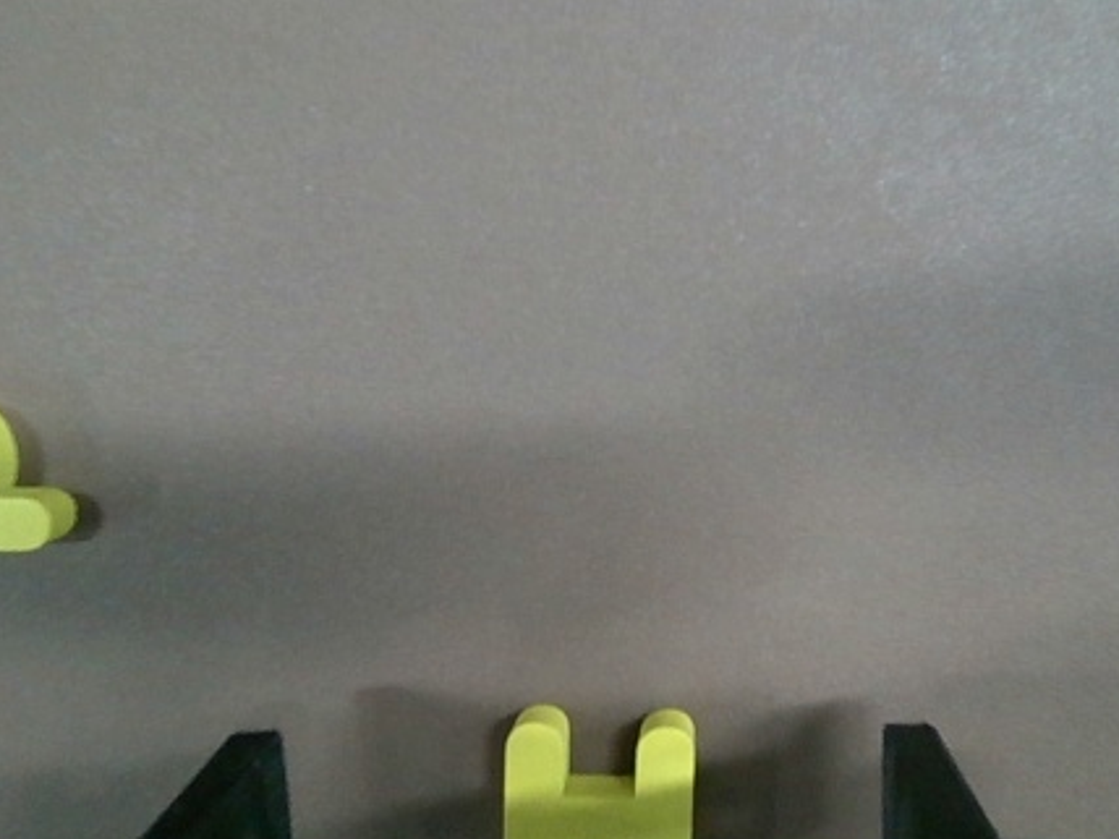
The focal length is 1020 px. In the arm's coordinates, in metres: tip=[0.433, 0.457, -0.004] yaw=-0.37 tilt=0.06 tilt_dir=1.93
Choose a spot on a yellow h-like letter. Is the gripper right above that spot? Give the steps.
Yellow h-like letter: at (558, 811)
Where the gripper would land: (587, 738)
Gap right in the image ≈ -0.003 m
Gap up in the image ≈ -0.009 m
Image right, in the arm's axes = (cos(yaw), sin(yaw)) = (cos(-0.37), sin(-0.37)) = (0.932, -0.362)
Image up, in the arm's axes = (-sin(yaw), cos(yaw)) = (0.362, 0.932)
Move = gap right × image right + gap up × image up = -0.003 × (0.932, -0.362) + (-0.009) × (0.362, 0.932) = (-0.006, -0.007) m
Goal = tip + move = (0.433, 0.457) + (-0.006, -0.007) = (0.427, 0.450) m
Distance to move = √((-0.006)² + (-0.007)²) = 0.009 m
Lined up (within 0.02 m)? 0.009 < 0.02, so yes
